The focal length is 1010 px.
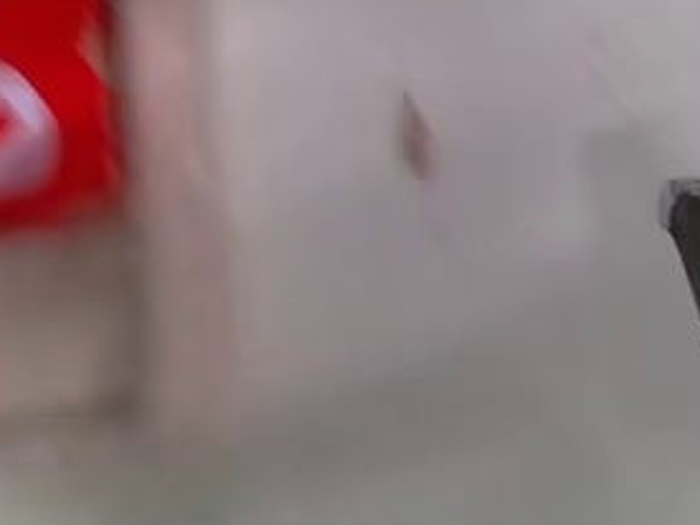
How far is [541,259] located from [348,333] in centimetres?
2.6

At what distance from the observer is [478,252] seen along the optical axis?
5.03 inches

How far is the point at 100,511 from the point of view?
0.11m

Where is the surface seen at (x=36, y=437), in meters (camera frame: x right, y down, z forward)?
(-0.036, 0.020, 0.113)

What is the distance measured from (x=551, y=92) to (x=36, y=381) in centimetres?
7.4

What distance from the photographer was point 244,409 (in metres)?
0.12

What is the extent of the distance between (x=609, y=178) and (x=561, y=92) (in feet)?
0.04

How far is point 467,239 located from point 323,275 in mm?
19

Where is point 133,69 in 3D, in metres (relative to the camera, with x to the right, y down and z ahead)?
(-0.027, -0.024, 0.123)

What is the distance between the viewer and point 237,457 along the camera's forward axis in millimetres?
119

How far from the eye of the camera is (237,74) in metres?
0.13

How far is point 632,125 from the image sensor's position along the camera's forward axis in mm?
133

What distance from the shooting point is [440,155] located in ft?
0.42

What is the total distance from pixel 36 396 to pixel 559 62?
7.8cm

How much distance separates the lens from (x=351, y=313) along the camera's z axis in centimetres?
12.5

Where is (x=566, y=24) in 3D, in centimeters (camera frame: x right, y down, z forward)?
(2.9, -3.2, 13.4)

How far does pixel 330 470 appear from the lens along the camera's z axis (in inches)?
4.75

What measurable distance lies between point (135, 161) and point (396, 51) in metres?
0.04
